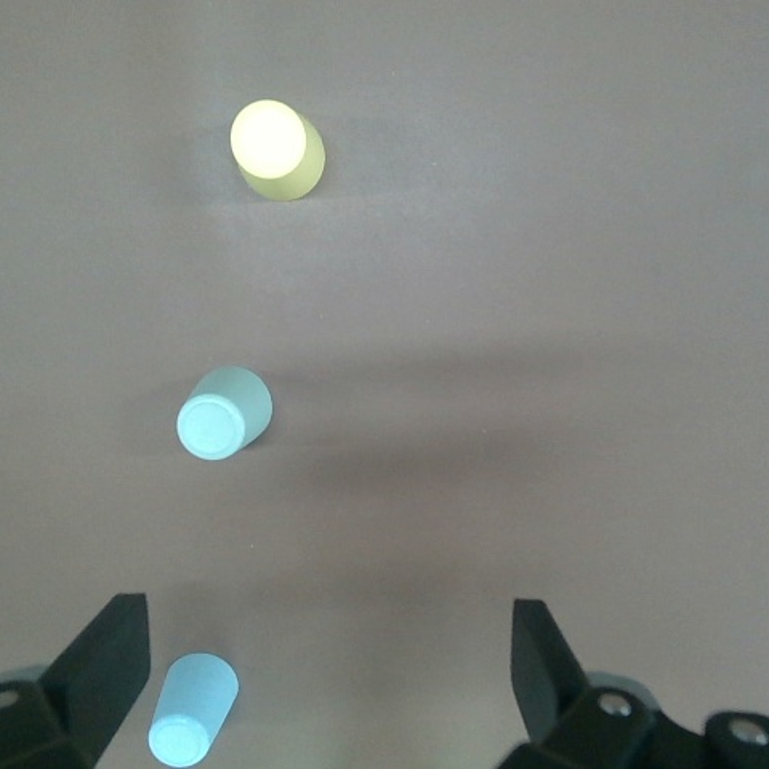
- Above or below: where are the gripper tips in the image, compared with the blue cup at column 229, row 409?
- Below.
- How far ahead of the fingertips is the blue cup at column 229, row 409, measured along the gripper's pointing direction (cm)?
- 34.3 centimeters.
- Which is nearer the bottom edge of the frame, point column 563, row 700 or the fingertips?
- Point column 563, row 700.
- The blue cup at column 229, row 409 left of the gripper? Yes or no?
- Yes.
